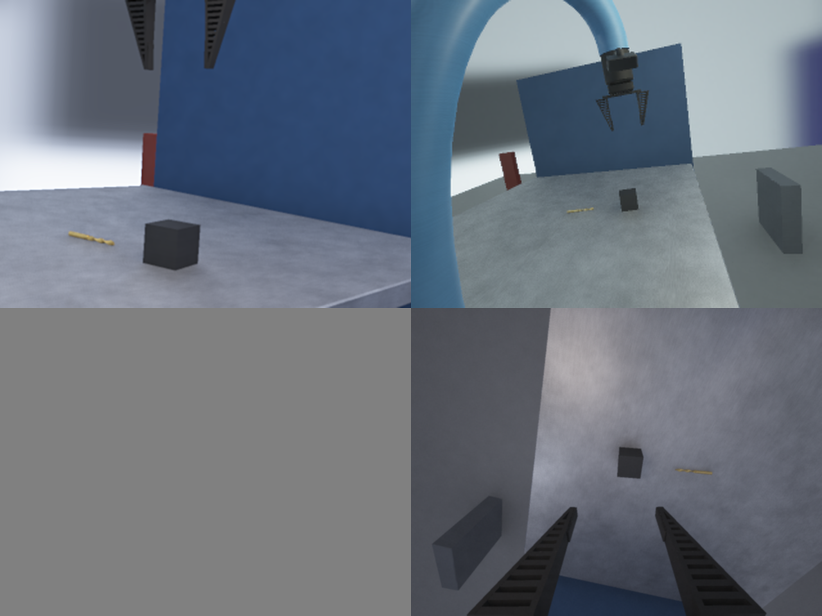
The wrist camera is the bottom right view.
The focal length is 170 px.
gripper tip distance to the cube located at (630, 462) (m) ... 0.182
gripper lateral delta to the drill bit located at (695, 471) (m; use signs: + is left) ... -0.175
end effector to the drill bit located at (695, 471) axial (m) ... 0.215
